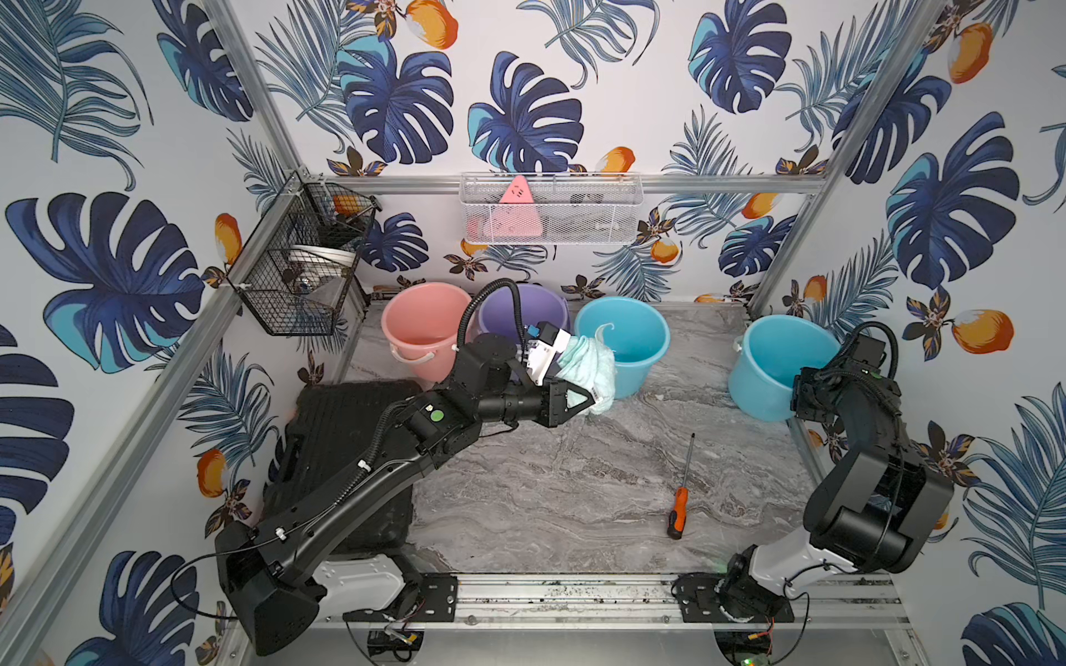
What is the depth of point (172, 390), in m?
0.585
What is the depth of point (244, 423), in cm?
79.2
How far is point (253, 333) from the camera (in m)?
0.793
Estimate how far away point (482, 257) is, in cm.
114.3
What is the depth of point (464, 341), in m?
0.507
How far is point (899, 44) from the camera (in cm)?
74.7
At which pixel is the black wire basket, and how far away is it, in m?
(295, 276), 0.848 m
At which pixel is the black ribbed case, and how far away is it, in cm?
(328, 427), 89.6 cm
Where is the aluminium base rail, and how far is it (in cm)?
(477, 599), 77.2 cm
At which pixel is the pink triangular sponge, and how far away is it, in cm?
(515, 215), 92.4 cm
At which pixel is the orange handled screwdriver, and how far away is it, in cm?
(675, 526), 81.8 cm
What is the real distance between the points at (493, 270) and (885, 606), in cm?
112.1
